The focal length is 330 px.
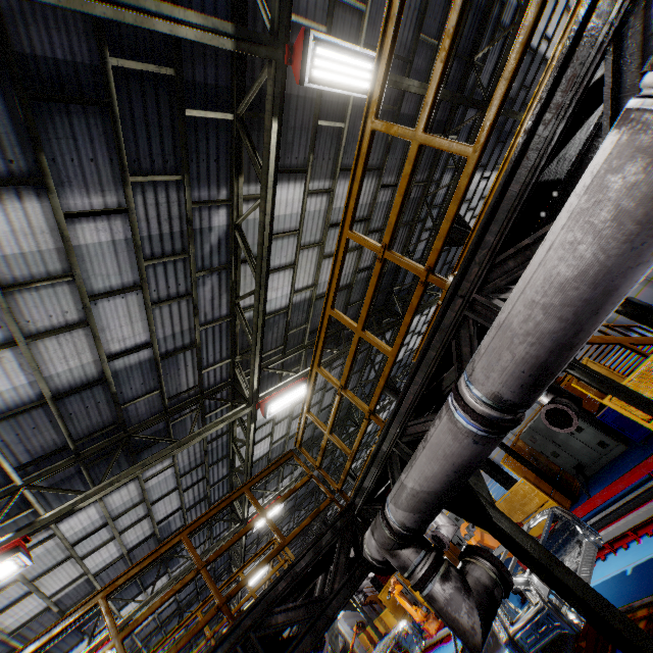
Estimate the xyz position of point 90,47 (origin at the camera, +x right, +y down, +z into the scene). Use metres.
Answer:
(-2.90, -3.43, 4.01)

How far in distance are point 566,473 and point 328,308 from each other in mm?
12741

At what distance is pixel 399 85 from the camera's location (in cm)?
636

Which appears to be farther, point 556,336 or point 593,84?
point 593,84

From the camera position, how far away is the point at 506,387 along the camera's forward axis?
2139 mm

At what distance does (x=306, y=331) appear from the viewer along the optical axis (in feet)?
35.8

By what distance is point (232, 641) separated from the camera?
369 cm

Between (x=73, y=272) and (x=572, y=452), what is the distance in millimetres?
14466

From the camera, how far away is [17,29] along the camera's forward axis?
11.7ft

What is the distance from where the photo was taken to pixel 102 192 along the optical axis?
16.0 ft

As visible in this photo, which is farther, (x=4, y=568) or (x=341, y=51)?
(x=4, y=568)

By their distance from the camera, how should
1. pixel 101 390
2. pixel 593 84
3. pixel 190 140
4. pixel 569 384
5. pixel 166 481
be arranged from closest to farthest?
pixel 593 84
pixel 190 140
pixel 101 390
pixel 166 481
pixel 569 384

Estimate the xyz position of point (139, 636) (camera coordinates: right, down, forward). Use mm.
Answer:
(-8548, 14138, 14906)

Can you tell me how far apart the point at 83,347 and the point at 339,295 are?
7366 mm

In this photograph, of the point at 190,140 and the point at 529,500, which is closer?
the point at 190,140

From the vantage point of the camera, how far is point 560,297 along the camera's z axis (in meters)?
1.76

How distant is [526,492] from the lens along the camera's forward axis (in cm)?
1121

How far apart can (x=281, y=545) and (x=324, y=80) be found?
677cm

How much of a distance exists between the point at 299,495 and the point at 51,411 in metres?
17.9

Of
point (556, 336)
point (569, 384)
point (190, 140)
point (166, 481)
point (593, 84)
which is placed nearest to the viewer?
point (556, 336)

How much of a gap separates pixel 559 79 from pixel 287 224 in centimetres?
646

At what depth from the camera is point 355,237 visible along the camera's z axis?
11.0ft

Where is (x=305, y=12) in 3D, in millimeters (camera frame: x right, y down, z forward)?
(-356, -5338, 5555)
